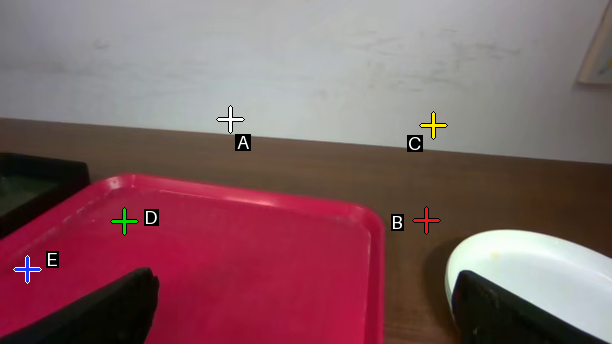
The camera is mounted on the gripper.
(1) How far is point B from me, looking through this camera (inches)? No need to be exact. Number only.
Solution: 16
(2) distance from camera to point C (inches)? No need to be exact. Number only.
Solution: 23
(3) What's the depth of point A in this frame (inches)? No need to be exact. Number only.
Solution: 26
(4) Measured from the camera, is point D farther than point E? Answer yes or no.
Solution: Yes
